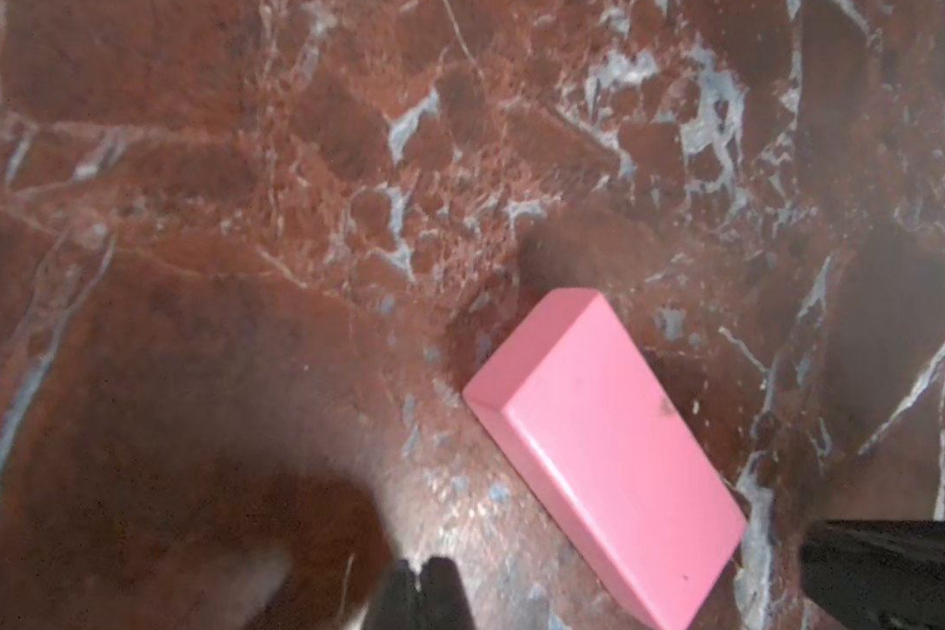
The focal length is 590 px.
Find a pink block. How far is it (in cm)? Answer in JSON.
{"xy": [565, 396], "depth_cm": 10.3}
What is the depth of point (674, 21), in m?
0.136
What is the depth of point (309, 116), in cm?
10.0
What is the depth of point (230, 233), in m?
0.095
